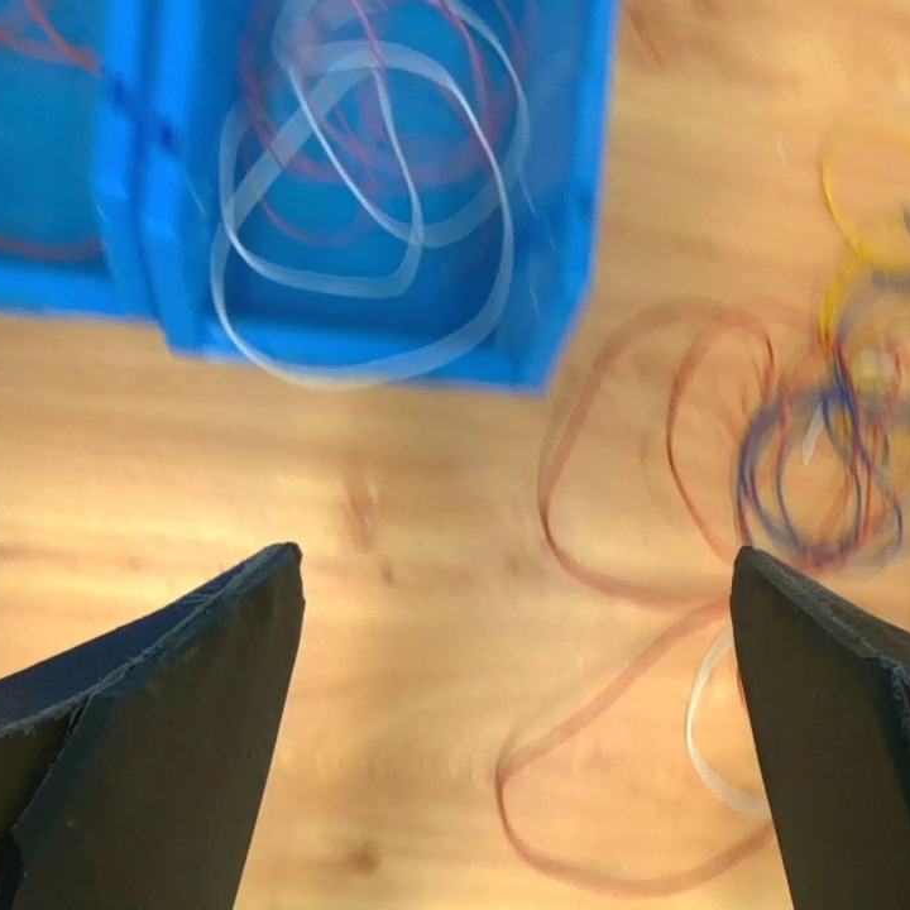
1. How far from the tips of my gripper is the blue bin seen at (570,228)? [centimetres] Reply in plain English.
The gap is 17.8 centimeters.
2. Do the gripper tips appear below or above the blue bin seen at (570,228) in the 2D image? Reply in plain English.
The gripper tips appear below the blue bin seen at (570,228) in the 2D image.
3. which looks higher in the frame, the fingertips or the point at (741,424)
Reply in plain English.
The point at (741,424) is higher in the frame.
